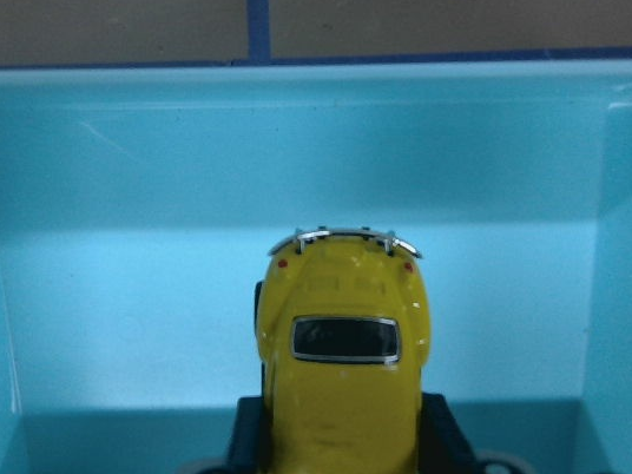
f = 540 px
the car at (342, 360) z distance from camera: 0.126 m
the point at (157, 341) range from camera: 0.280 m
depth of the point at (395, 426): 0.132 m
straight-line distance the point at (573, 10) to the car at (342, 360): 0.214 m
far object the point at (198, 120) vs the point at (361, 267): the point at (198, 120)
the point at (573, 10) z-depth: 0.251 m
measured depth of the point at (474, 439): 0.297 m
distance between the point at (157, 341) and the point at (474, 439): 0.177 m
